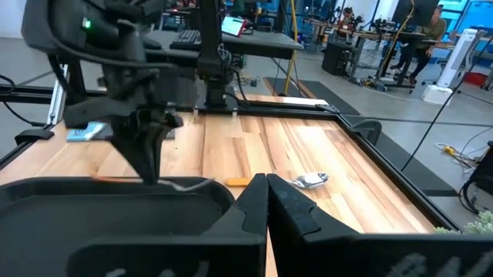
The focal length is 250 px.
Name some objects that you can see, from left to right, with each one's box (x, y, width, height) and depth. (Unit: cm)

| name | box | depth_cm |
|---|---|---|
| black plastic tray | [0, 178, 234, 99] | 33.5 |
| spoon with orange handle | [225, 172, 104, 17] | 46.0 |
| white tower fan | [422, 29, 56, 76] | 391.8 |
| green plant | [435, 211, 58, 24] | 26.8 |

